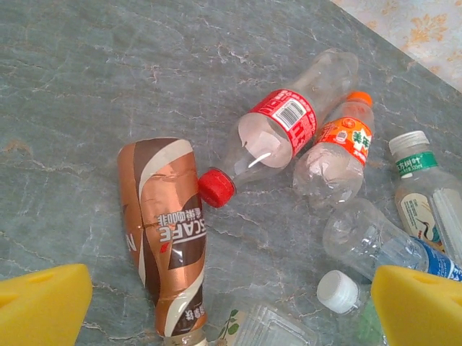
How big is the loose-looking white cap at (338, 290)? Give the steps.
Physical size ≈ 3.1 cm
Endpoints: (326, 307), (348, 277)
Apparent size = √((348 − 326)² + (307 − 277)²) = 37 px
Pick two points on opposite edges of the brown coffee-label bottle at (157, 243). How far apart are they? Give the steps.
Physical size ≈ 5.4 cm
Endpoints: (128, 246), (205, 239)
Apparent size = √((205 − 128)² + (246 − 239)²) = 77 px
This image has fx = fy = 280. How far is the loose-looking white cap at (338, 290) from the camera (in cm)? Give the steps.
Distance = focal length × physical size / apparent size = 280 × 3.1 / 37 = 23.5 cm
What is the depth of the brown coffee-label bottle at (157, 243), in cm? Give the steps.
Distance = focal length × physical size / apparent size = 280 × 5.4 / 77 = 19.6 cm
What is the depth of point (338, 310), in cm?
23.6
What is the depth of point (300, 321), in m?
0.257
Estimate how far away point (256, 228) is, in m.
0.272
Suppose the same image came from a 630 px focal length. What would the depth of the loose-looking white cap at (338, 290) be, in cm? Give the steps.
Distance = focal length × physical size / apparent size = 630 × 3.1 / 37 = 52.8 cm
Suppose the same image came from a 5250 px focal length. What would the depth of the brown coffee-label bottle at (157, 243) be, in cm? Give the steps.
Distance = focal length × physical size / apparent size = 5250 × 5.4 / 77 = 368.2 cm
